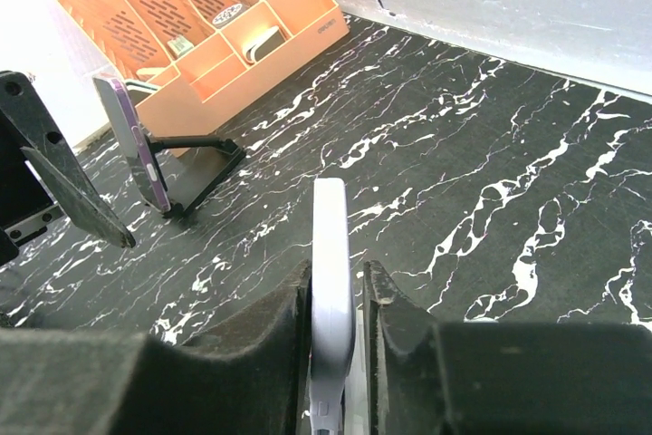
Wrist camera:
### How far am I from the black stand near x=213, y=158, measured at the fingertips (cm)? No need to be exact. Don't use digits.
forty-two centimetres

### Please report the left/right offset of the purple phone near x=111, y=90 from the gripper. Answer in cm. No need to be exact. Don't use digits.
left twenty-three centimetres

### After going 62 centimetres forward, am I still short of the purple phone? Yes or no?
no

